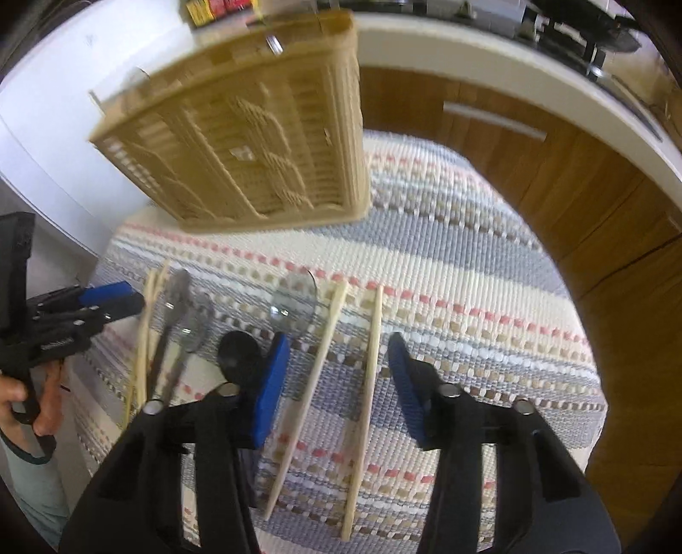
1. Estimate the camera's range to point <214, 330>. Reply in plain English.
The distance between the camera and point <214, 330> comes out to 0.200 metres.
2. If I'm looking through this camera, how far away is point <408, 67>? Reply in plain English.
Point <408, 67> appears at a camera distance of 0.210 metres.
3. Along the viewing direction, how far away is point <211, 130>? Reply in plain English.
The distance between the camera and point <211, 130> comes out to 0.113 metres.
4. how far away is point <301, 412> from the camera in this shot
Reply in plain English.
Point <301, 412> appears at a camera distance of 0.170 metres.
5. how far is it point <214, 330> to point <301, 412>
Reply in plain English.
In the real scene, point <214, 330> and point <301, 412> are separated by 0.098 metres, point to point.
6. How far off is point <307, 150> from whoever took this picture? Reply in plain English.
The camera is separated from point <307, 150> by 0.137 metres.
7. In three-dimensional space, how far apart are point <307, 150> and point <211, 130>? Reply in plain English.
From point <307, 150> to point <211, 130> it is 0.056 metres.
